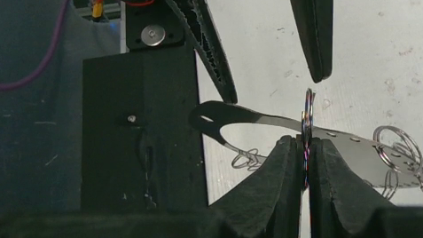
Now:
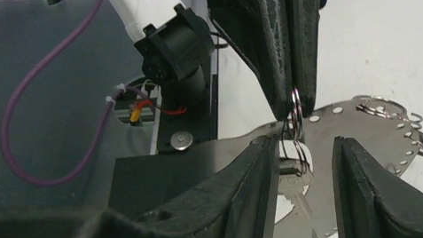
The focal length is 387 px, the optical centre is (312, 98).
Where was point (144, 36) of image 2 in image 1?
out of view
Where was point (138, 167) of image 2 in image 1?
[109, 68]
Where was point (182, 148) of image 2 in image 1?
[154, 44]
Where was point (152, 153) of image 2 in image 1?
[123, 51]
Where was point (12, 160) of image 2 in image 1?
out of view
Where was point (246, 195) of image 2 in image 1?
on the gripper
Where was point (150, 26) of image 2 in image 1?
out of view
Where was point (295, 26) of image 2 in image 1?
moved
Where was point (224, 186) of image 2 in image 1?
on the gripper
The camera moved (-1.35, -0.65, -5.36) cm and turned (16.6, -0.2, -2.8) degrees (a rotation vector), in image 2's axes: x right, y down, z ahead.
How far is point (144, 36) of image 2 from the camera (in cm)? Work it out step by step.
Match in image 1: out of view, so can't triangulate
Depth by eye ≈ 45.0 cm
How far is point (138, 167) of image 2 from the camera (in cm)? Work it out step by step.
Match in image 1: (109, 68)
Lens distortion: small
With the camera's turn undone = (109, 68) rotated by (-16.6, 0.2, 2.8) degrees = (106, 171)
Shift in x = 106 - 138 = -32 px
Pixels from centre = 106 - 312 = -206 px
Depth = (focal length × move right - pixels from centre × move ahead) / shift = (387 × (-1.35) - (-206) × (-5.36)) / (-32) = (-522.45 - 1104.16) / (-32) = -1626.61 / (-32) = 50.8 cm
